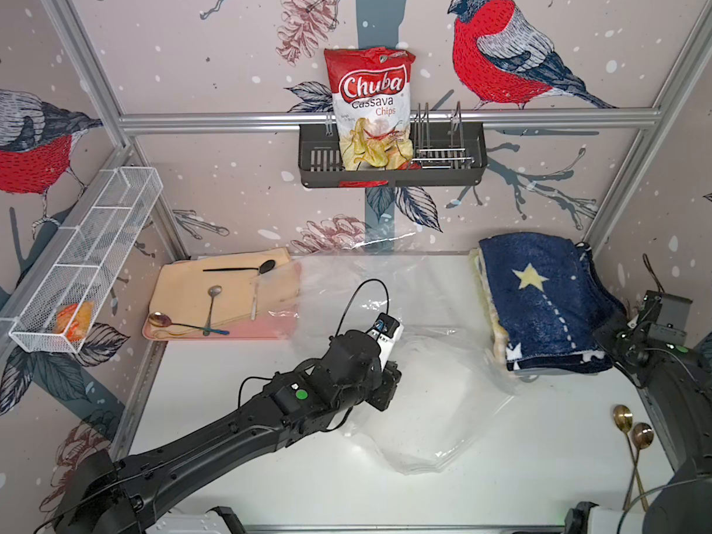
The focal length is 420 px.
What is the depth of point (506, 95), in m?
0.952
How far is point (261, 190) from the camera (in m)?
1.135
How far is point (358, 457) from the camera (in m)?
0.871
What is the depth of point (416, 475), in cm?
82.8
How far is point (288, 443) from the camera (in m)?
0.537
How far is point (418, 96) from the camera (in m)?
0.930
